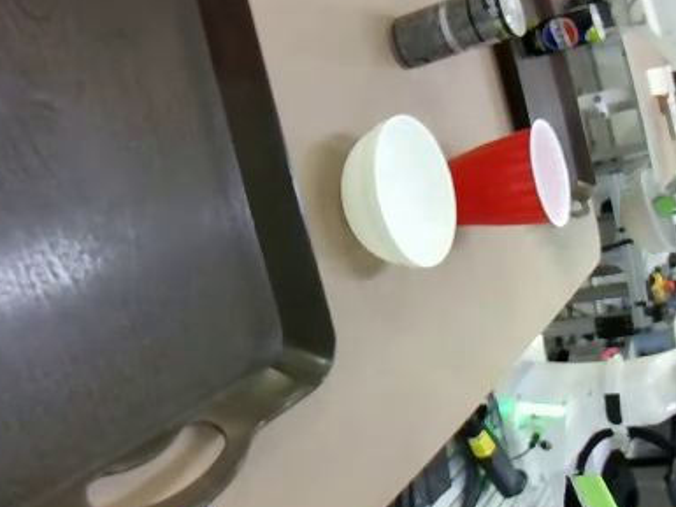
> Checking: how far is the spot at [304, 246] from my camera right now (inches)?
15.2 inches
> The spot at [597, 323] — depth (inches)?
89.2 inches
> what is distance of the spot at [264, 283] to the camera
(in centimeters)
39.4 centimeters
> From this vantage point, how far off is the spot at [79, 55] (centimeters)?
29.9 centimeters
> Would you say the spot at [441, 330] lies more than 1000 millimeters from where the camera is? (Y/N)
N
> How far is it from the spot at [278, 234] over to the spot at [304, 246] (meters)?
0.018 meters
